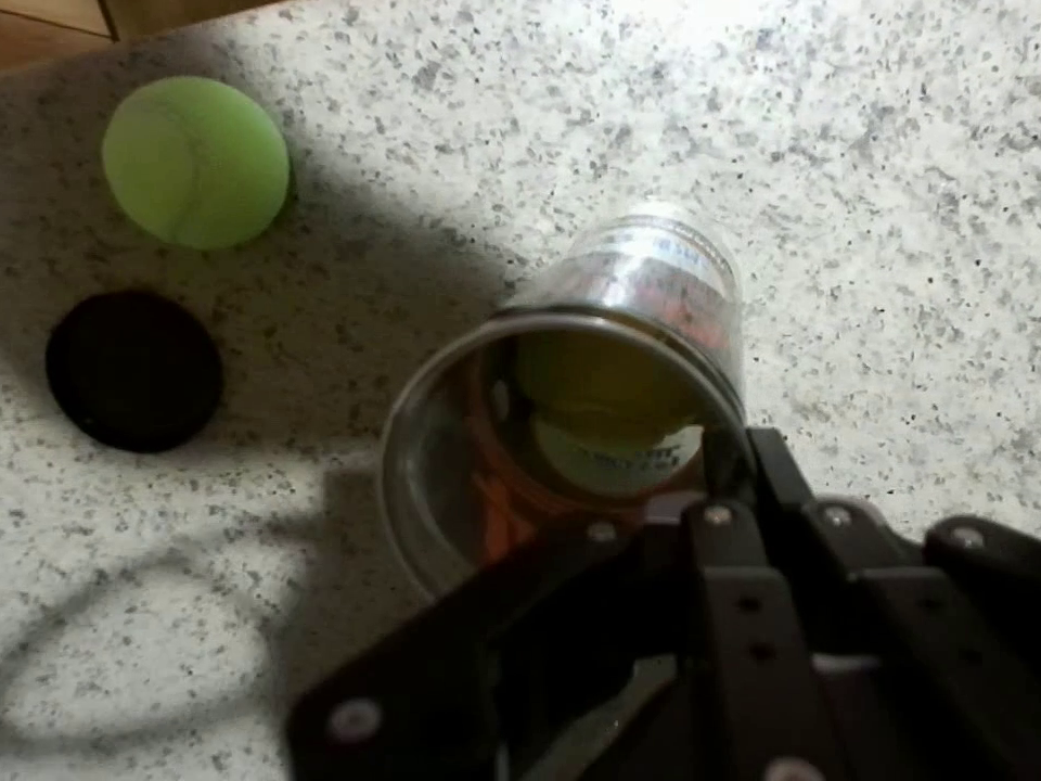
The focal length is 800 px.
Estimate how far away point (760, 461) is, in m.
0.152
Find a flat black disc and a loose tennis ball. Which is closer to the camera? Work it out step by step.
Flat black disc: pixel (133, 371), depth: about 37.1 cm
Loose tennis ball: pixel (197, 163), depth: about 29.6 cm
Compare the depths: 29.6 < 37.1
Answer: loose tennis ball
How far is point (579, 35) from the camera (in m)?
0.345
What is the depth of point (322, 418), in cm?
39.0
